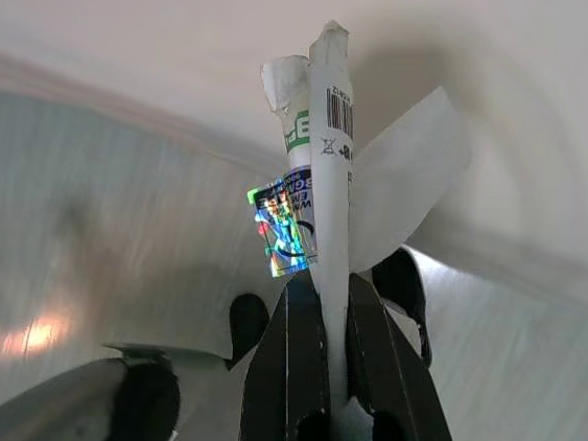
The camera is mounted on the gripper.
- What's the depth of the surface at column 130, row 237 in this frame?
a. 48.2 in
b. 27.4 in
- b. 27.4 in
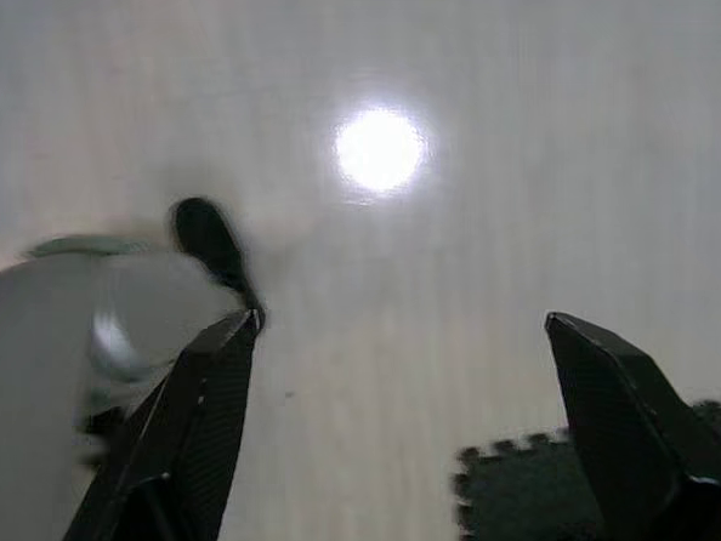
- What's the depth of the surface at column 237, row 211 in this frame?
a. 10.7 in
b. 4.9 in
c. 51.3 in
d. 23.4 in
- d. 23.4 in
